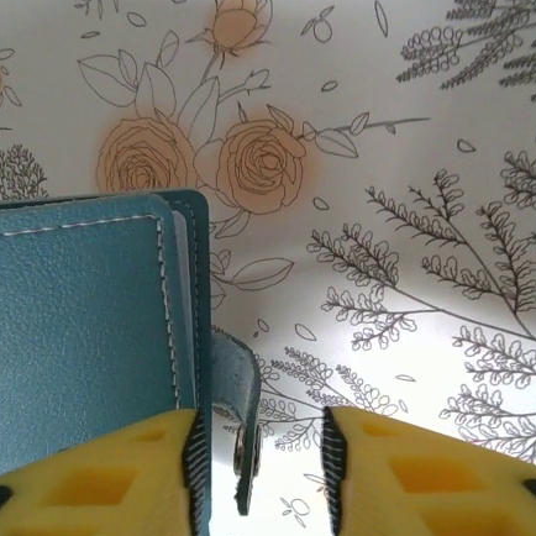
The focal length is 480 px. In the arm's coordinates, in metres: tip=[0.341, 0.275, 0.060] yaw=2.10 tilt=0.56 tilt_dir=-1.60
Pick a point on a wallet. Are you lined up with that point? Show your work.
Wallet: pixel (33, 326)
Going straight down, the gripper lands at: (339, 350)
Error right in the image ≈ -0.033 m
Error up in the image ≈ 0.024 m
Image right, in the arm's axes = (cos(yaw), sin(yaw)) = (cos(2.10), sin(2.10)) = (-0.505, 0.863)
Image up, in the arm's axes = (-sin(yaw), cos(yaw)) = (-0.863, -0.505)
Move = error right · image right + error up · image up = -0.033 · (-0.505, 0.863) + 0.024 · (-0.863, -0.505) = (-0.004, -0.041) m
Target = tip + move = (0.341, 0.275) + (-0.004, -0.041) = (0.337, 0.234) m
Length of the move = √((-0.004)² + (-0.041)²) = 0.041 m
Lined up (within 0.02 m)? 0.041 ≥ 0.02, so no
